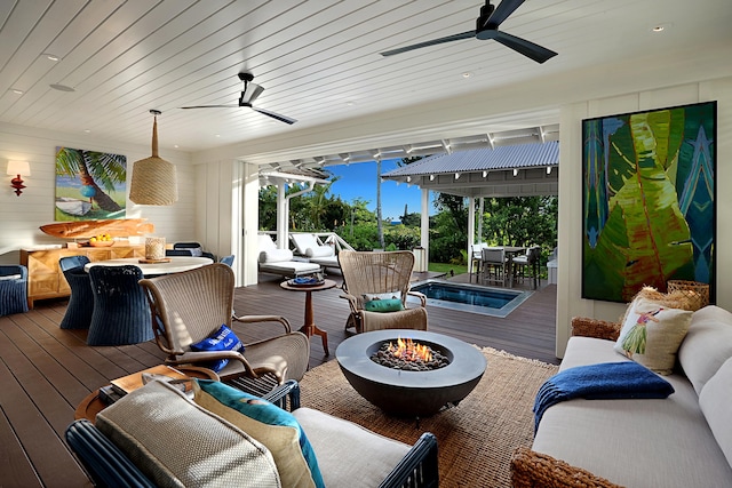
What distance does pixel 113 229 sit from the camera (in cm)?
671

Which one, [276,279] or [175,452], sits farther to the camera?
[276,279]

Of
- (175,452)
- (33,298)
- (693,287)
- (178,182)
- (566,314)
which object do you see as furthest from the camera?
(178,182)

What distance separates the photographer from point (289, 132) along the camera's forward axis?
628 cm

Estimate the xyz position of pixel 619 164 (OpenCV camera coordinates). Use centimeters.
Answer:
(229, -72, 342)

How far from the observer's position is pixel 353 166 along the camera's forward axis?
20219 millimetres

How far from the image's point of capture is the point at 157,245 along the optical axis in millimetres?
4797

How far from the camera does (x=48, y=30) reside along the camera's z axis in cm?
290

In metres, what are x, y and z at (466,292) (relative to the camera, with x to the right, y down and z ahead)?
(2.07, 1.00, 7.84)

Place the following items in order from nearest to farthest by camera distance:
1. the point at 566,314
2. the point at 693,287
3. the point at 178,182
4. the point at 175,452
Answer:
the point at 175,452, the point at 693,287, the point at 566,314, the point at 178,182

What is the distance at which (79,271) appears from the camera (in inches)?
189

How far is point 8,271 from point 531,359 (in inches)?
270

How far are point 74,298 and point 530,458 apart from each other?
5333 millimetres

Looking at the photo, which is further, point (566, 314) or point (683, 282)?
point (566, 314)

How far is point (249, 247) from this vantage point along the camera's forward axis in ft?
25.8

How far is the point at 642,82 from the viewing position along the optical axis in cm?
331

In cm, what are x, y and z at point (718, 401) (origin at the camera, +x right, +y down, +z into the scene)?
(139, 62, 149)

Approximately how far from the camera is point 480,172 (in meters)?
8.77

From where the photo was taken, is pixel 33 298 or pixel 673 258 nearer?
pixel 673 258

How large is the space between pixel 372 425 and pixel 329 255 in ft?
25.2

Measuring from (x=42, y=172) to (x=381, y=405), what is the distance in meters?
6.94

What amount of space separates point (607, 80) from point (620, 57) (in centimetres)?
22

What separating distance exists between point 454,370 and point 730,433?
1.30m
